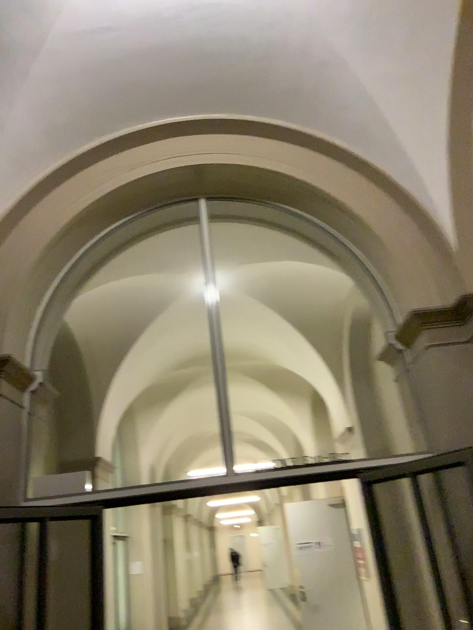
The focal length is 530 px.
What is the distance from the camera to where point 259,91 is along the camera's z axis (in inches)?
142

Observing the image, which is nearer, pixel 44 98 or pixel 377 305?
pixel 44 98

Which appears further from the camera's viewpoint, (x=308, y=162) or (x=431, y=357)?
(x=308, y=162)

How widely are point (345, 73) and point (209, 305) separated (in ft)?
5.81

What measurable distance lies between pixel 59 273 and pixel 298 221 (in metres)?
1.97

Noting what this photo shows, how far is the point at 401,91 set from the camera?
10.7ft

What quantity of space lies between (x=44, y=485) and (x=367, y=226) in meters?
2.79

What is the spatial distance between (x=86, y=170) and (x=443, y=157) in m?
2.46

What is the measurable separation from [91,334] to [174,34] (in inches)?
96.0

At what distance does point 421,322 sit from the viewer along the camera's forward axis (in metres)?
3.44

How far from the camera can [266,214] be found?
14.6ft

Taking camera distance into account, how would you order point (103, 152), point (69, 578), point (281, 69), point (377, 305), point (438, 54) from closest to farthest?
1. point (69, 578)
2. point (438, 54)
3. point (281, 69)
4. point (103, 152)
5. point (377, 305)

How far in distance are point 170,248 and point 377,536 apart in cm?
280

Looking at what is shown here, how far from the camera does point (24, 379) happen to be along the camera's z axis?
3357 mm

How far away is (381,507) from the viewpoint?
120 inches

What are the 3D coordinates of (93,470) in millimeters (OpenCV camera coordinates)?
(-937, 1069, 3469)

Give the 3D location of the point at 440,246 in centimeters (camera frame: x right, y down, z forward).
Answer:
(136, -41, 346)

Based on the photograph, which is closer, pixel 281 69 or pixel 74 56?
pixel 74 56

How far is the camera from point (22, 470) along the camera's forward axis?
3.20 m

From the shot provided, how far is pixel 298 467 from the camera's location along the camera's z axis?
3303 mm

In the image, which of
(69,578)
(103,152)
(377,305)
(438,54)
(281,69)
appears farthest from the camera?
(377,305)

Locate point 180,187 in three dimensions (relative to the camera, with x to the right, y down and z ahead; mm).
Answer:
(-428, -937, 4047)

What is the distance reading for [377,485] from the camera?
9.87 feet
